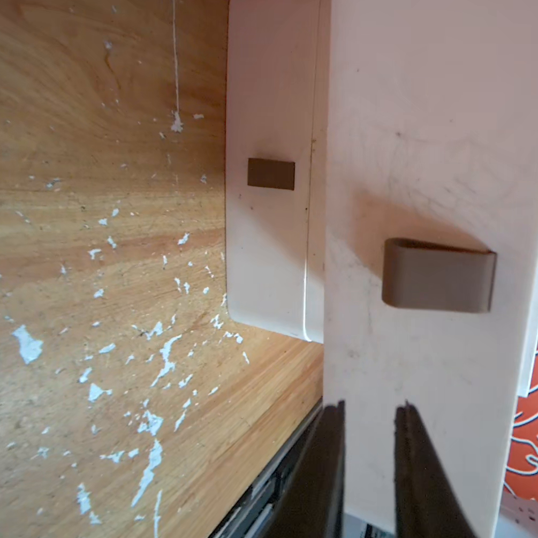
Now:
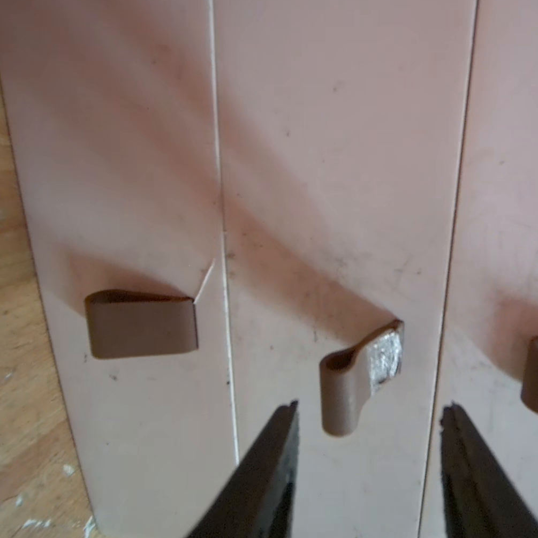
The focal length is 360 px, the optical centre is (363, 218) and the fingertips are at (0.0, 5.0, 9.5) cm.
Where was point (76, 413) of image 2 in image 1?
[230, 225]
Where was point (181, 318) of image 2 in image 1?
[288, 170]
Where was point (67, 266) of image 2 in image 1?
[240, 143]
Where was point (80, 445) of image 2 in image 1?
[228, 245]
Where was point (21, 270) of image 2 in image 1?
[221, 141]
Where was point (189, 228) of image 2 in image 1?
[298, 127]
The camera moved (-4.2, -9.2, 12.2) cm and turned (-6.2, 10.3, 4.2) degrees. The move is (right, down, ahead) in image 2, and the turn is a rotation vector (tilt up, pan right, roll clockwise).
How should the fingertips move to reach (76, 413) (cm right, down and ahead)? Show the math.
In image 1: (230, 225)
Lens distortion: small
Corrected for the turn = (230, 225) rotated by (6.2, -10.3, -4.2) degrees = (149, 198)
Parallax in y = 198 - 413 = -215 px
Pixels from centre = 198 - 218 = -20 px
Depth = (focal length * move down - pixels from centre * move ahead) / parallax = (360 * (-9.2) - (-20) * 12.2) / (-215) = (-3312 - (-244)) / (-215) = -3068 / (-215) = 14.3 cm
Right of the camera ≈ -11.5 cm
Down from the camera ≈ 7.3 cm
From the fingertips = (right, down, depth) - fingertips = (-11.5, 7.3, 14.3) - (0.0, 5.0, 9.5) = (-11.5, 2.3, 4.8) cm
Would closing now pinch that exact spot? no
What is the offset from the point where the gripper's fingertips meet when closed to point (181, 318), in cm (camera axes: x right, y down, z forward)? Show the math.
In image 1: (288, 170)
Lens distortion: small
Corrected for the turn = (288, 170) rotated by (6.2, -10.3, -4.2) degrees = (210, 134)
Parallax in y = 134 - 318 = -184 px
Pixels from centre = 134 - 218 = -84 px
Depth = (focal length * move down - pixels from centre * move ahead) / parallax = (360 * (-9.2) - (-84) * 12.2) / (-184) = (-3312 - (-1024.8)) / (-184) = -2287.2 / (-184) = 12.4 cm
Right of the camera ≈ -6.3 cm
Down from the camera ≈ 3.2 cm
From the fingertips = (right, down, depth) - fingertips = (-6.3, 3.2, 12.4) - (0.0, 5.0, 9.5) = (-6.3, -1.8, 2.9) cm
Would closing now pinch that exact spot? no
